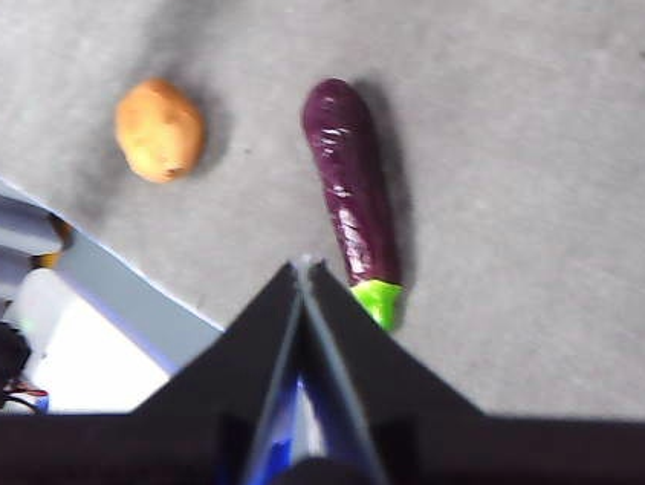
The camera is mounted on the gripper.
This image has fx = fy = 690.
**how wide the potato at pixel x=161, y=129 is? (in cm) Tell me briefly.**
Measured across, the potato at pixel x=161, y=129 comes to 6.4 cm.

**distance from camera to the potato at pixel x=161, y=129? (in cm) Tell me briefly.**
From the lens, the potato at pixel x=161, y=129 is about 51.0 cm away.

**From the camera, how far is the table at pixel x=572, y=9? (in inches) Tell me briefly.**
Measured from the camera, the table at pixel x=572, y=9 is 16.1 in away.

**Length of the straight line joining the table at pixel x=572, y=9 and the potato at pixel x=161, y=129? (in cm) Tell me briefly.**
Straight-line distance, the table at pixel x=572, y=9 to the potato at pixel x=161, y=129: 29.2 cm.

